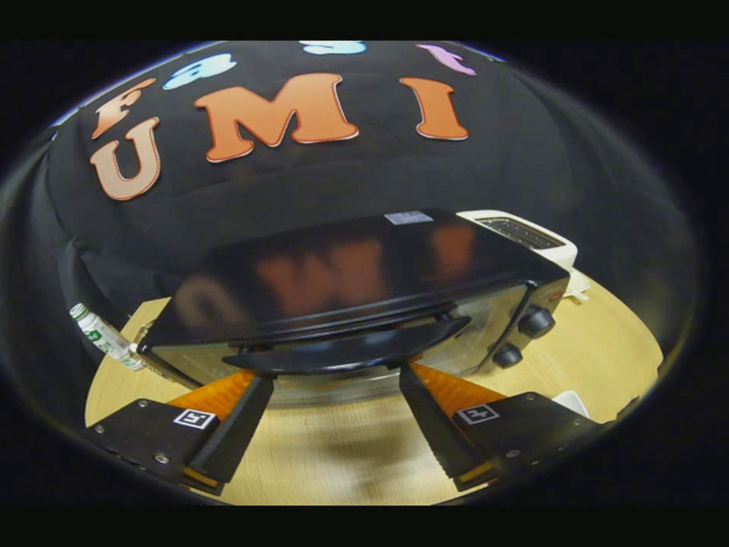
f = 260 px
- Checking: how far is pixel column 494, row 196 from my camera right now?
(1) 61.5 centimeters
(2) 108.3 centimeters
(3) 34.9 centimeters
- (1) 61.5 centimeters
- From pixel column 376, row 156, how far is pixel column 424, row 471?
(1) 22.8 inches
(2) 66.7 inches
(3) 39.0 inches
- (1) 22.8 inches
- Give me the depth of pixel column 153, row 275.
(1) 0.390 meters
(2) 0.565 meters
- (2) 0.565 meters
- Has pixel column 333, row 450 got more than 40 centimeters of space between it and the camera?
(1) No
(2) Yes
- (1) No
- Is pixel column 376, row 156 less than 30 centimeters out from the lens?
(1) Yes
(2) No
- (2) No
